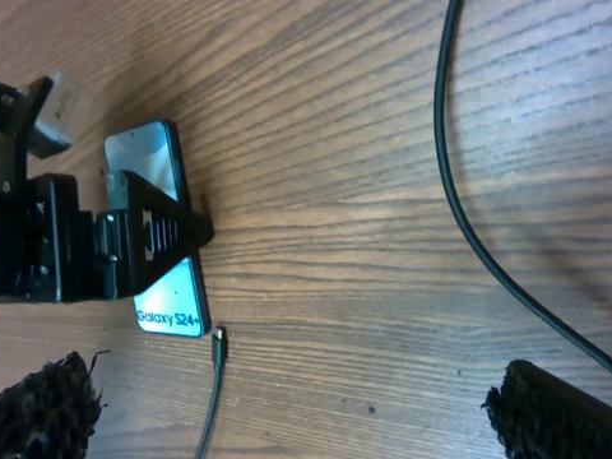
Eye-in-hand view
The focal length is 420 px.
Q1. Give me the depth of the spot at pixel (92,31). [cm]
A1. I'd say 31.5 cm.

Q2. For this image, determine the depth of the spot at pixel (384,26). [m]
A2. Roughly 0.206 m.

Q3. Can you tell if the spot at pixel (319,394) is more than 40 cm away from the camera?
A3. No

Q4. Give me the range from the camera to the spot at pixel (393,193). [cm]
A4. I'd estimate 21.8 cm.

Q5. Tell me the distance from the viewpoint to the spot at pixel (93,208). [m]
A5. The depth is 0.352 m.

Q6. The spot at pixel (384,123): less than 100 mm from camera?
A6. No

